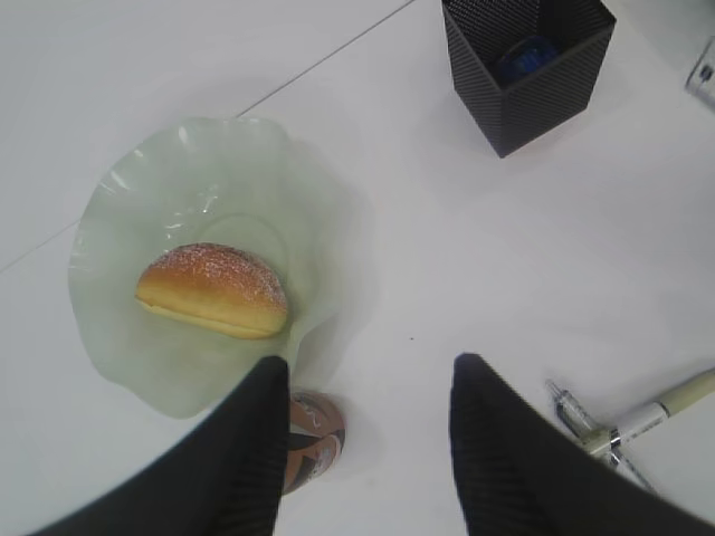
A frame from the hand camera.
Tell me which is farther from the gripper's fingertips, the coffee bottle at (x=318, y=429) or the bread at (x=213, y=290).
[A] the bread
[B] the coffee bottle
A
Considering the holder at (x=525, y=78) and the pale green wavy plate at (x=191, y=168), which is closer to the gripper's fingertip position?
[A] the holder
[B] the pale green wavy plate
A
